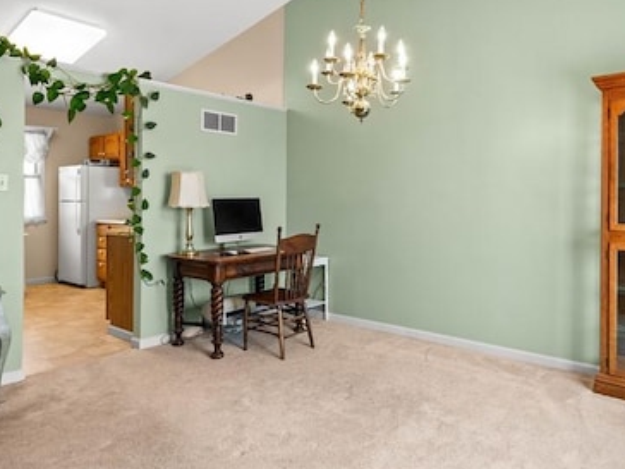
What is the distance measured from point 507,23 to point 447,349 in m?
2.53

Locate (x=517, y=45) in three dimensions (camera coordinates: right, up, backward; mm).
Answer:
(1519, 1396, -3723)

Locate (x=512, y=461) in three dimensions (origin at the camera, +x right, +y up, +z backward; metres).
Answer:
(0.94, -1.05, -2.51)

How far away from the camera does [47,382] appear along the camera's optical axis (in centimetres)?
361

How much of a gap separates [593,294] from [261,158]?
122 inches

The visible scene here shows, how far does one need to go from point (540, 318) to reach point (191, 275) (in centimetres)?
263

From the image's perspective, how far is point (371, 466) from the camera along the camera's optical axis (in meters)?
2.50

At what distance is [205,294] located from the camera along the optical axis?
15.6ft

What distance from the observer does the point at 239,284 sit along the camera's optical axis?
16.8ft

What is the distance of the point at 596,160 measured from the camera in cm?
342

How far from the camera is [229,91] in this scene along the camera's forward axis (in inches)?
233

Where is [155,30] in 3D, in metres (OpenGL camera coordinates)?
(-1.50, 1.97, -5.06)

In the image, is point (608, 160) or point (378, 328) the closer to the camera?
point (608, 160)

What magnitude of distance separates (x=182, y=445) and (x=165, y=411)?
1.45 ft

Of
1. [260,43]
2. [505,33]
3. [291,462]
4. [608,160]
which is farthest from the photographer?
[260,43]

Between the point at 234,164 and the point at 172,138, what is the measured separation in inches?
26.5

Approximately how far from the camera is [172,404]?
3.22m

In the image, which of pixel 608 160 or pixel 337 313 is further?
pixel 337 313

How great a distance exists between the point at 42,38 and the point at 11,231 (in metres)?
2.19

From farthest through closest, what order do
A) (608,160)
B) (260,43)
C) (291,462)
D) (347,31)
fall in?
1. (260,43)
2. (347,31)
3. (608,160)
4. (291,462)

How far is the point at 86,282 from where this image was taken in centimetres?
682

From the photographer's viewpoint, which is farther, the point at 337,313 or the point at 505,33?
the point at 337,313

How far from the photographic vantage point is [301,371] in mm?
3727
